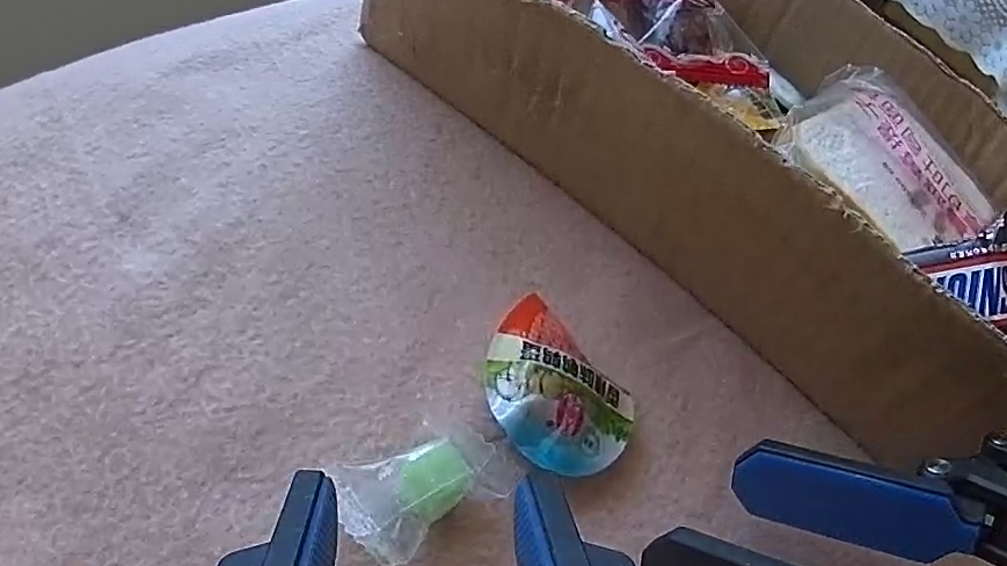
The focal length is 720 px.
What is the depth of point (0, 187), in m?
0.18
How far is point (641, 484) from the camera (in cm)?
16.5
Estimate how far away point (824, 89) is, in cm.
23.0
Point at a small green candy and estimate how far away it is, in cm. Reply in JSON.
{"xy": [427, 480], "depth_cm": 14.2}
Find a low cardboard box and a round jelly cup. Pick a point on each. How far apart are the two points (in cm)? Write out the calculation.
Low cardboard box: pixel (624, 142), depth ≈ 19.1 cm
Round jelly cup: pixel (561, 390), depth ≈ 15.7 cm
Gap across the image ≈ 7.0 cm
Depth gap = 19.1 − 15.7 = 3.4 cm
Distance = √(gap across the image² + depth gap²) = √(7.0² + 3.4²) = 7.8 cm
